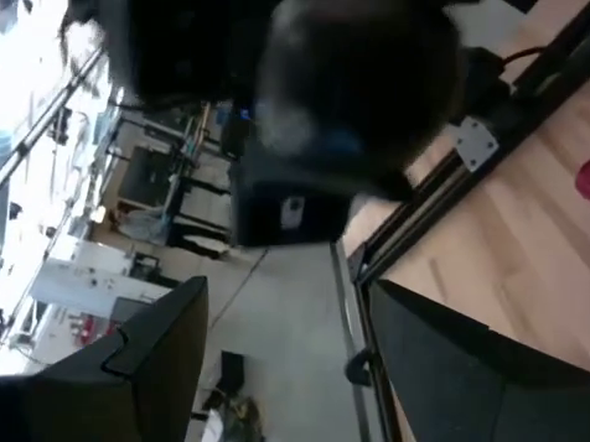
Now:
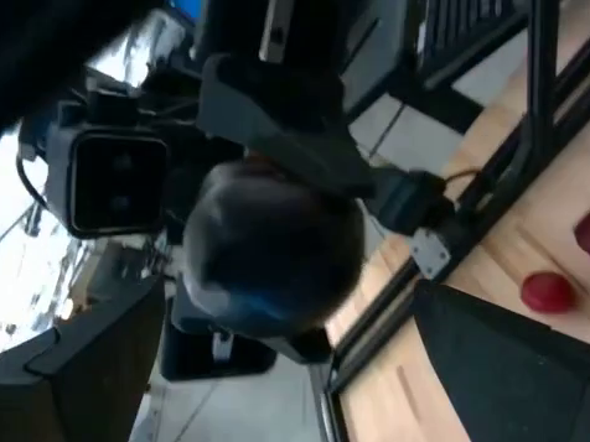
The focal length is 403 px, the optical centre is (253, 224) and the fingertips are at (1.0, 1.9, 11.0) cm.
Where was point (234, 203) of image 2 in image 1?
[319, 21]
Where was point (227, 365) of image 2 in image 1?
[296, 233]
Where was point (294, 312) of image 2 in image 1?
[379, 149]
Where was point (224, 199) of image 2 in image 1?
[305, 21]
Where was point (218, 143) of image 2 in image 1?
out of view
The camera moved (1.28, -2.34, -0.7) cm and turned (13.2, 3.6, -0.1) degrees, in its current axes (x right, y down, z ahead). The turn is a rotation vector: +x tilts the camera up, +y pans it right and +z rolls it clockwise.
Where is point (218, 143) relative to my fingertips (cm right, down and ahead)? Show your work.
In image 1: out of view, so can't triangulate
Estimated depth ≈ 18.1 cm
Right of the camera = (x - centre x) × depth / focal length = (218 - 253) × 18.1 / 403 = -1.6 cm
Down from the camera = (y - centre y) × depth / focal length = (143 - 224) × 18.1 / 403 = -3.6 cm
From the fingertips = (right, down, depth) - fingertips = (-1.6, -3.6, 18.1) - (1.0, 1.9, 11.0) = (-2.6, -5.5, 7.1) cm
Is that point where the fingertips would close? no
